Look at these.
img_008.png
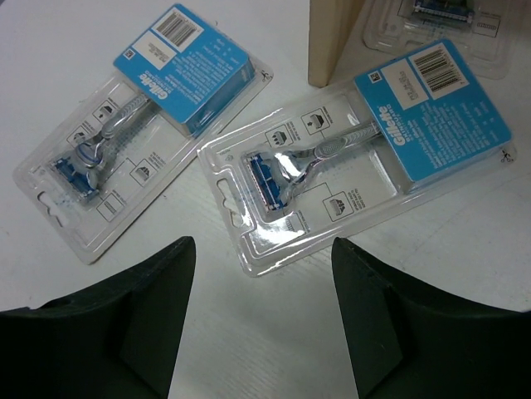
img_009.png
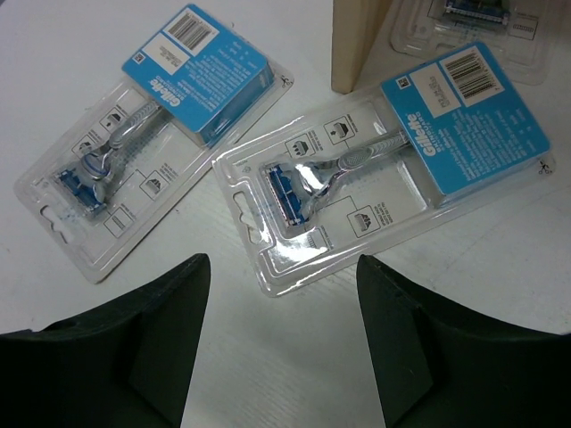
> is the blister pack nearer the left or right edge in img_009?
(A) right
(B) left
(A)
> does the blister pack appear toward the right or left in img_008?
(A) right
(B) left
(A)
